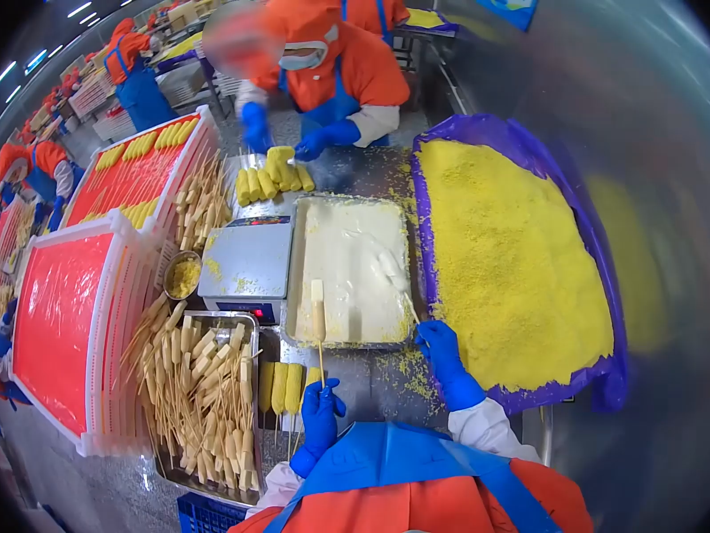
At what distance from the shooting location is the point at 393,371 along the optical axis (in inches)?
24.43

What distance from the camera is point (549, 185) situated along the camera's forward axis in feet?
2.646

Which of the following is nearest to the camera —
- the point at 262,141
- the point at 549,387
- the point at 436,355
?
the point at 436,355

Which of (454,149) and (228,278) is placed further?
(454,149)

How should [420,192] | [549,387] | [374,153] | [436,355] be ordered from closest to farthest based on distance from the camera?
[436,355]
[549,387]
[420,192]
[374,153]

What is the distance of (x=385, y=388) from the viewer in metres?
0.603

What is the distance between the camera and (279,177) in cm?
80.2

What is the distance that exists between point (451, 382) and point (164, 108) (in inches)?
111.30

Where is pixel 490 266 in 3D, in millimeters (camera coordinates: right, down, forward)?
(343, -2, 635)

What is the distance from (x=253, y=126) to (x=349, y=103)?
0.955ft

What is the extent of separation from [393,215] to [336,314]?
0.972 feet

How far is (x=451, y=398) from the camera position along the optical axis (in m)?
0.435

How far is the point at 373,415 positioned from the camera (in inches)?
22.61

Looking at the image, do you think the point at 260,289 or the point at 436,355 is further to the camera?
the point at 260,289

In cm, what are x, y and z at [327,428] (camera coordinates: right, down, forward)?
(-4.9, 27.3, 40.4)

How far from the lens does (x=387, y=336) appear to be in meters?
0.587

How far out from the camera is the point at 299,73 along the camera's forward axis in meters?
0.622

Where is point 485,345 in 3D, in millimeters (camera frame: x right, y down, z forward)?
(305, 185, 571)

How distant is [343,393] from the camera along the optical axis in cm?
60.0

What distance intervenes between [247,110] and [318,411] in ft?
2.692

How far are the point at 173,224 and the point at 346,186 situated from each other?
563mm

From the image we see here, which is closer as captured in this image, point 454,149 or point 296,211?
point 296,211

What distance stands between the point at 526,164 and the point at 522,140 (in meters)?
0.101
